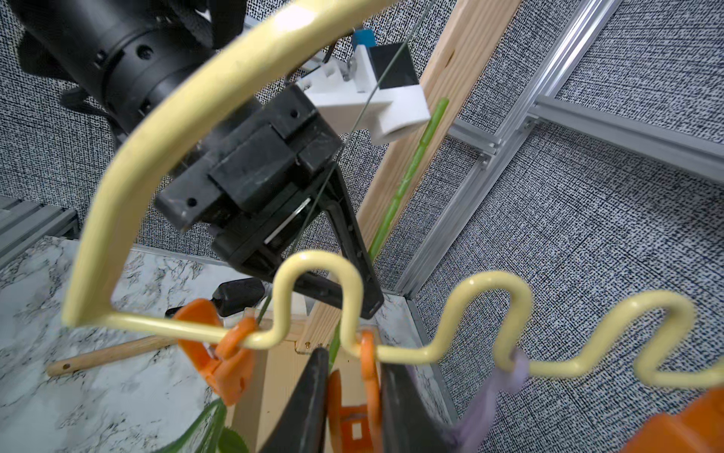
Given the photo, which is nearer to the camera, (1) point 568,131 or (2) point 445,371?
(1) point 568,131

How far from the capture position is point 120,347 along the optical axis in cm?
32.8

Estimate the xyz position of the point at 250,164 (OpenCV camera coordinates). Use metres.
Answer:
(-0.034, -0.017, 0.083)

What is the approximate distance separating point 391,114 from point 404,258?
519 mm

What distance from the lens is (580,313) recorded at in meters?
0.354

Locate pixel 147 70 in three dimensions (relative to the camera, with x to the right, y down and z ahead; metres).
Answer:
(-0.079, -0.053, 0.097)

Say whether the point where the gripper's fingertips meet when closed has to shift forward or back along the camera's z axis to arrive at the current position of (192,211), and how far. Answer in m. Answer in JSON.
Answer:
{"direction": "back", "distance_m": 0.017}

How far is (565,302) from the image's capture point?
1.217ft

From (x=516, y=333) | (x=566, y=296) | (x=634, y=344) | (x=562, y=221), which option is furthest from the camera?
(x=562, y=221)

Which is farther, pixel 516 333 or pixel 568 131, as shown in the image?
pixel 568 131

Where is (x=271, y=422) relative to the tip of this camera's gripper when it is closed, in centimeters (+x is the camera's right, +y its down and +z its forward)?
(-11.1, 20.2, 24.6)

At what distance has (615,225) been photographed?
1.112 ft

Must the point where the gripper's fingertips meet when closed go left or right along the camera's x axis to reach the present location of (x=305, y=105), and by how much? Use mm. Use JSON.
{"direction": "left", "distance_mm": 17}

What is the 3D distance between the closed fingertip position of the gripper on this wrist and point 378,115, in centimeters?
10.9

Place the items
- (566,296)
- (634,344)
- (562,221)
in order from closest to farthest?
(634,344) < (566,296) < (562,221)

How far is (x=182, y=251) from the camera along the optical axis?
0.547 m

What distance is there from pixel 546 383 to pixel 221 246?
0.480m

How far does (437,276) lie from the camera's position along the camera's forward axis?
602 mm

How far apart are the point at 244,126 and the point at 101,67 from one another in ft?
0.219

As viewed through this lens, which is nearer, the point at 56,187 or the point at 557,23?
the point at 557,23

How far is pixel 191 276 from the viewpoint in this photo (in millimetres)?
458

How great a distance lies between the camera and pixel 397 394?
0.072 metres

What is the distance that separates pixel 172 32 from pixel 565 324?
0.508m

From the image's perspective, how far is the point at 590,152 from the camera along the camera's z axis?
38.2 cm

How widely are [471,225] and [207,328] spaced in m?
0.552

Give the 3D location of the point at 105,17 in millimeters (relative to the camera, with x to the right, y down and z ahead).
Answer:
(-93, -71, 95)

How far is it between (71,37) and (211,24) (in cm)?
4.9
